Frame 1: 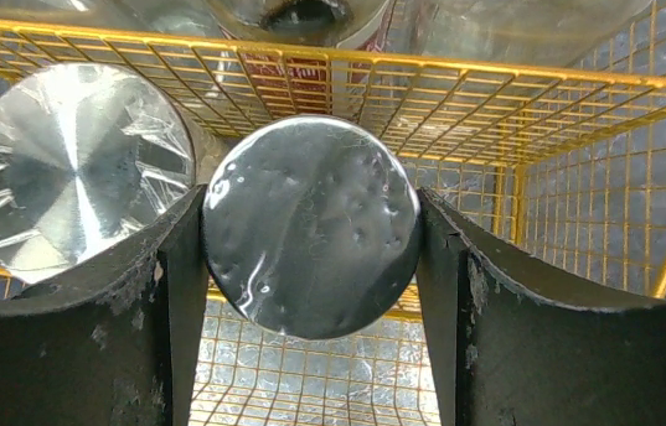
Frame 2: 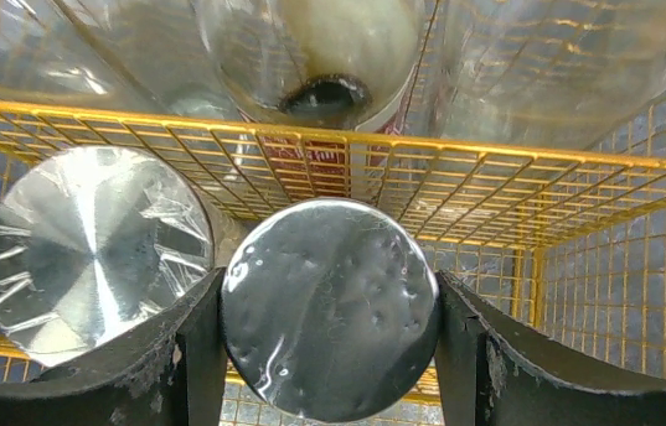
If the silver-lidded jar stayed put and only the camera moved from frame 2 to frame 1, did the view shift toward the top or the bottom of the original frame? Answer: The bottom
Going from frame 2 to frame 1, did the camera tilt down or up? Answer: Down
